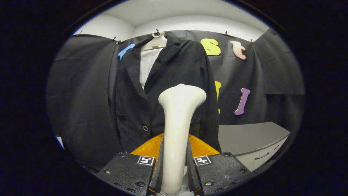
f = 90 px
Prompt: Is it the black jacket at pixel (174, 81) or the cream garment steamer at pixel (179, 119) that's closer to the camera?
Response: the cream garment steamer

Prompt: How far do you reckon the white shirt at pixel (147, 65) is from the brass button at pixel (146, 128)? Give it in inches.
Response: 10.5 inches

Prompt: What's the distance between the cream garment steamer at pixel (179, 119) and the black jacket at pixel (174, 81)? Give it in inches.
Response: 7.3 inches

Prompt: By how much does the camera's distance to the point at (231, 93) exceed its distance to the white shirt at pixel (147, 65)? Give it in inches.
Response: 14.1 inches

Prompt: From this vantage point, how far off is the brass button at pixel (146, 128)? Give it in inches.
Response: 11.0 inches

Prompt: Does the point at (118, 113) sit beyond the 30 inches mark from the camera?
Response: no

